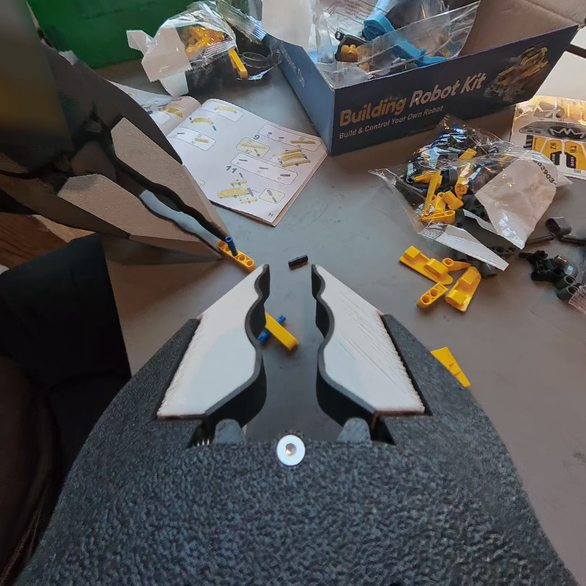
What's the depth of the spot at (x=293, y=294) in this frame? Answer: 18.6 cm
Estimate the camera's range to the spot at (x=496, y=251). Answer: 18.1 cm
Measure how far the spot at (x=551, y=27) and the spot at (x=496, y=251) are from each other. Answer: 24.8 cm
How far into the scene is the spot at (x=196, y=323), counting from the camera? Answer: 9.1 cm
